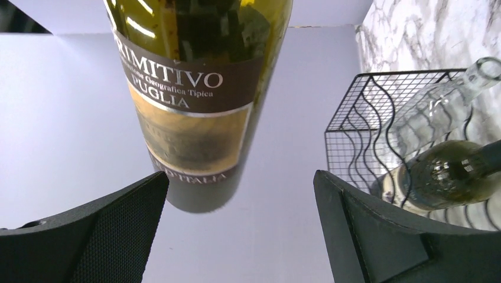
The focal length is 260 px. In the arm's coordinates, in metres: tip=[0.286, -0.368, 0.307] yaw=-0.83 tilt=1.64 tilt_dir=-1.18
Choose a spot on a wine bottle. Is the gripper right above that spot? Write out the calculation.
Wine bottle: pixel (435, 111)
Going straight down, the gripper lands at: (240, 176)
Gap right in the picture ~ 0.271 m
Gap up in the picture ~ 0.062 m
Picture right, in the arm's axes = (cos(yaw), sin(yaw)) = (cos(-0.83), sin(-0.83)) = (0.675, -0.738)
Picture up, in the arm's axes = (-sin(yaw), cos(yaw)) = (0.738, 0.675)
Move = gap right * picture right + gap up * picture up = 0.271 * (0.675, -0.738) + 0.062 * (0.738, 0.675) = (0.229, -0.158) m
Target = tip + move = (0.286, -0.368) + (0.229, -0.158) = (0.515, -0.526) m
Length of the move = sqrt(0.229**2 + (-0.158)**2) = 0.278 m
Lined up (within 0.02 m)? 0.278 >= 0.02, so no
